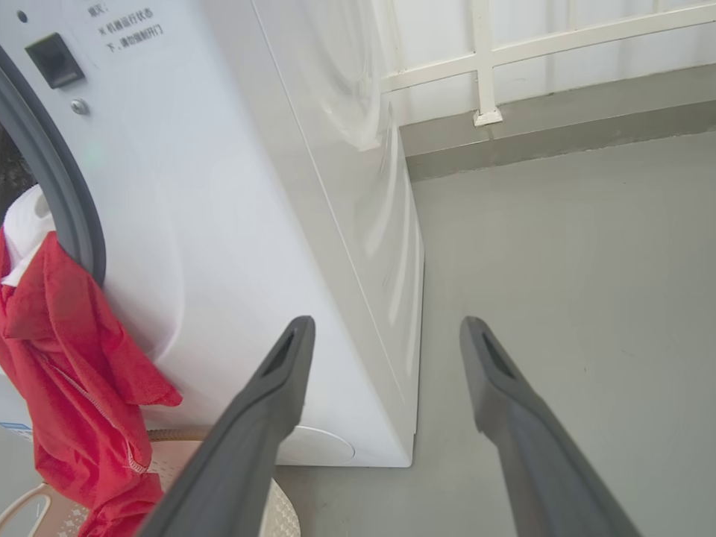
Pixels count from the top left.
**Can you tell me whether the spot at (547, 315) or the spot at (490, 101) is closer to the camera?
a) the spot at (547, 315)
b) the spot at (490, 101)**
a) the spot at (547, 315)

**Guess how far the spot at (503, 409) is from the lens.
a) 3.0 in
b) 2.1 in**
a) 3.0 in

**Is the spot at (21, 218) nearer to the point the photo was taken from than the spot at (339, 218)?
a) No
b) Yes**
a) No

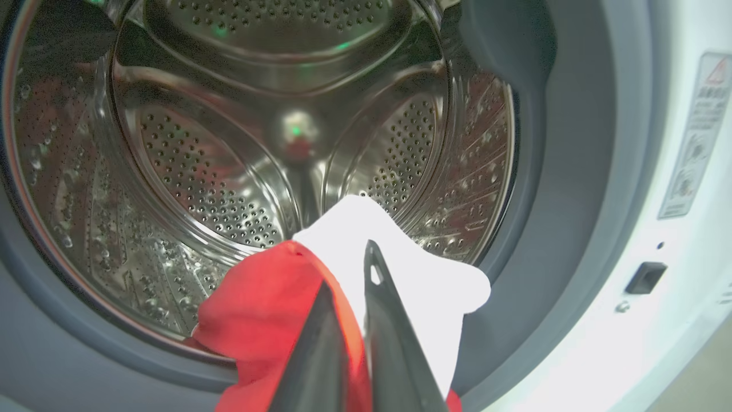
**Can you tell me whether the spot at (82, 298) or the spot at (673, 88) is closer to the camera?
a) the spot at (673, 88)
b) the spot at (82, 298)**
a) the spot at (673, 88)

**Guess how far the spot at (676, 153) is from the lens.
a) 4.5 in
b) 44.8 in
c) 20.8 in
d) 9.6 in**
a) 4.5 in

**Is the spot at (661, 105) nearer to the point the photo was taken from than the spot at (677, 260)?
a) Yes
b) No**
a) Yes

